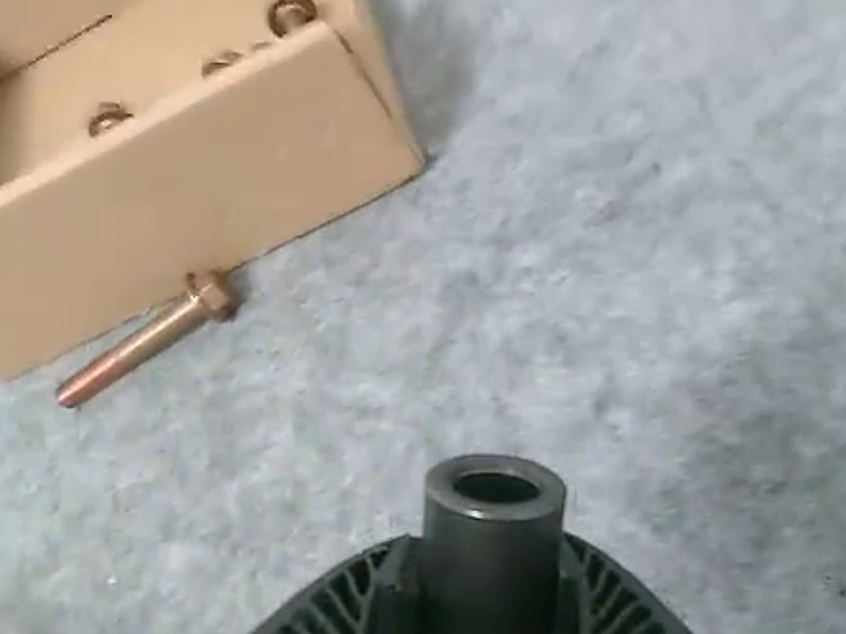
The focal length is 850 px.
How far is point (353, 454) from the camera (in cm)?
26.7
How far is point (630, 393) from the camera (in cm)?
24.8
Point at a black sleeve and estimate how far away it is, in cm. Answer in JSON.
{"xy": [492, 627], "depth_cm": 11.8}
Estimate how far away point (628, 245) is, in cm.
26.8
